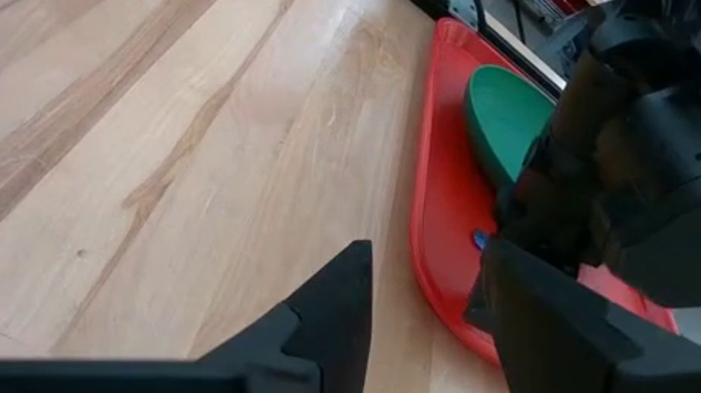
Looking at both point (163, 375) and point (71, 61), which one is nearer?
point (163, 375)

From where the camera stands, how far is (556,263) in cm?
28.1

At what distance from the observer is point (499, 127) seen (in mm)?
528

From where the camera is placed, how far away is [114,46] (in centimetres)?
29.3

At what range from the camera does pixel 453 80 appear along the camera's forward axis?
1.779 feet

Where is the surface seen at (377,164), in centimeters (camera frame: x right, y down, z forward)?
(2.2, -2.5, 38.3)

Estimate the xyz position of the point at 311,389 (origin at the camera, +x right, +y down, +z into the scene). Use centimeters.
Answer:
(-0.4, 2.0, 5.3)

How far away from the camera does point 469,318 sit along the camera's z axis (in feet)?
0.868

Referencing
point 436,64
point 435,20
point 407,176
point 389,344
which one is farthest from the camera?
point 435,20

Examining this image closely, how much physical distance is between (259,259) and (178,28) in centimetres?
17.2

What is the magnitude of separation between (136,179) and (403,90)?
11.15 inches

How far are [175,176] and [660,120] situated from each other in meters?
0.231

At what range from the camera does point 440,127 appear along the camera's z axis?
1.539 ft

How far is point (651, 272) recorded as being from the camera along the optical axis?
7.20 inches

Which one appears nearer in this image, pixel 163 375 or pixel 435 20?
pixel 163 375

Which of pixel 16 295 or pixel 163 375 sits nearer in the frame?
pixel 163 375

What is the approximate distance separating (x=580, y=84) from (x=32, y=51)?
277mm

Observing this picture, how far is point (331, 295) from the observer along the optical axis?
0.076m

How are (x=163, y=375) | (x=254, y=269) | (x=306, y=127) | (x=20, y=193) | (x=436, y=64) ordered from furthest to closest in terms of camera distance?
(x=436, y=64) > (x=306, y=127) > (x=254, y=269) > (x=20, y=193) > (x=163, y=375)

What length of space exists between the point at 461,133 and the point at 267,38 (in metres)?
0.214

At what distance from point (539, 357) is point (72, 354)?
18.8 cm

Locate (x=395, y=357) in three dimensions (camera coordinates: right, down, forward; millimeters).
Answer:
(27, 94, 293)

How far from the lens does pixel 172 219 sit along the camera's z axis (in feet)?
0.839
